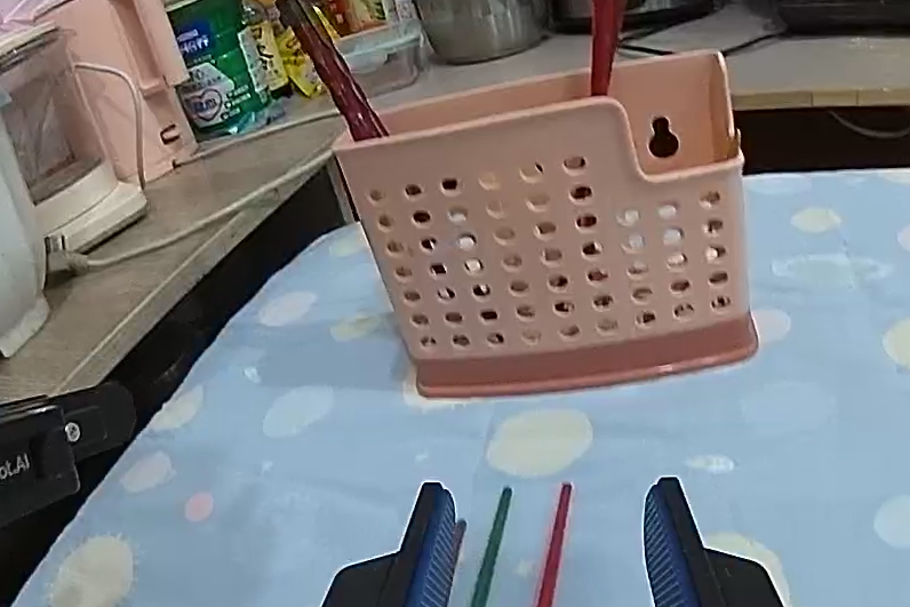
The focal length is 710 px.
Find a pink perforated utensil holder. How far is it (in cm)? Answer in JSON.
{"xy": [555, 261], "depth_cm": 33.2}
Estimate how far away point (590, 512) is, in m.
0.294
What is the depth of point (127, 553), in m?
0.321
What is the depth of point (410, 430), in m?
0.364
